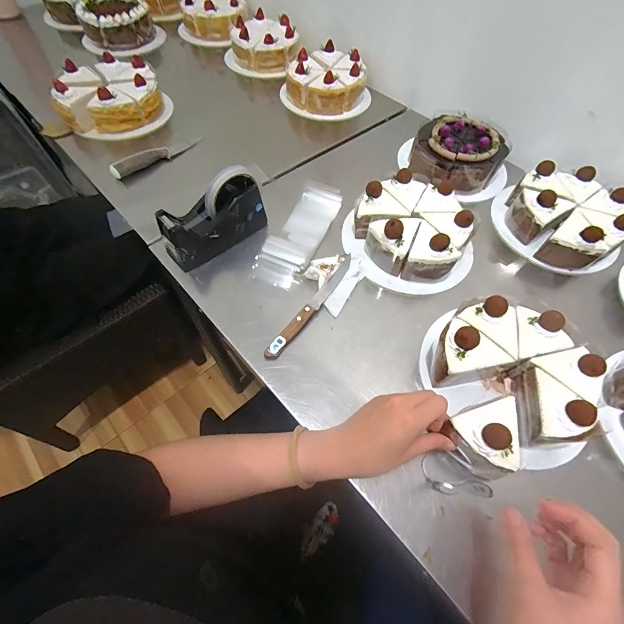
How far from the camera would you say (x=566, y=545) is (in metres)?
0.273

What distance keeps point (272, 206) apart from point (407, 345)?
1.028 ft

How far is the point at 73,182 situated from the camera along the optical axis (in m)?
1.168

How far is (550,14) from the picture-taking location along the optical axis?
610 millimetres

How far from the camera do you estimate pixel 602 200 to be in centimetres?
50.8

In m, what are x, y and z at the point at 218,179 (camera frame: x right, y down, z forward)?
(-0.126, -0.178, 0.427)

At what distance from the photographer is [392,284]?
0.482 metres

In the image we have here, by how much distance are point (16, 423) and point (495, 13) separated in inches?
53.71

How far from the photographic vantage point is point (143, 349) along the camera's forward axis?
0.916 metres

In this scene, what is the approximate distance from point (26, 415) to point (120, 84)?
2.544ft

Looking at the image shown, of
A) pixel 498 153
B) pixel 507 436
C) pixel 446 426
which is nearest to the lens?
pixel 507 436

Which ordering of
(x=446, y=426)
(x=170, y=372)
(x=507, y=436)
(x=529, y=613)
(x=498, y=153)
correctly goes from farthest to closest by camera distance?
(x=170, y=372), (x=498, y=153), (x=446, y=426), (x=507, y=436), (x=529, y=613)

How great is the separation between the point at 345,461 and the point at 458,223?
0.362 metres

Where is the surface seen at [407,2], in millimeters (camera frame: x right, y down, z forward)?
(195, -633, 648)

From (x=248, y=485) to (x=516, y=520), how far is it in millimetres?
246

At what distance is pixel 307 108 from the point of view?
2.271 ft

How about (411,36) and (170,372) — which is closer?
(411,36)

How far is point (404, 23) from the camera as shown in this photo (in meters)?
0.676

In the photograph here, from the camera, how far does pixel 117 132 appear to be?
0.623 meters

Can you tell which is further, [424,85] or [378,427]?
[424,85]

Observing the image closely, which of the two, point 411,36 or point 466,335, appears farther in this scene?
point 411,36

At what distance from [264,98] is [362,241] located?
1.824 ft

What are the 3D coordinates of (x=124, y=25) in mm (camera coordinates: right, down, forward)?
(-455, -694, 768)
